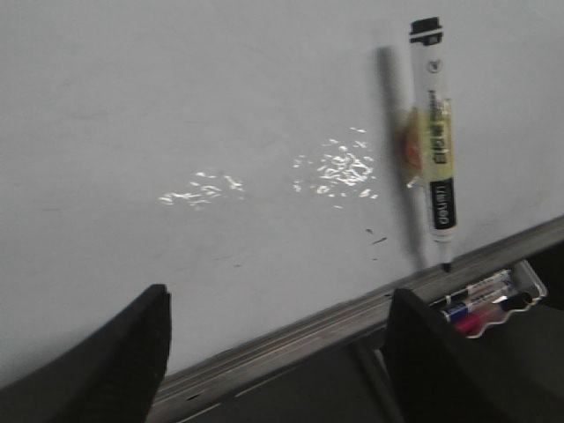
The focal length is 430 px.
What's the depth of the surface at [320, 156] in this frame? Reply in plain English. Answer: 22.1 centimeters.
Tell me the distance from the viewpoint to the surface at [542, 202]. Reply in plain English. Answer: That's 31.2 centimeters.
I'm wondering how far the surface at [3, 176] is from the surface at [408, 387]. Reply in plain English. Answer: Approximately 15.5 centimeters.
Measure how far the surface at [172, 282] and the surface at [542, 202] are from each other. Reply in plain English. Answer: My estimate is 26.4 centimeters.
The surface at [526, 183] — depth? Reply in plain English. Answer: The depth is 30.1 centimeters.
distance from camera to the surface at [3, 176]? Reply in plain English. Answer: The camera is 16.3 centimeters from the surface at [3, 176].
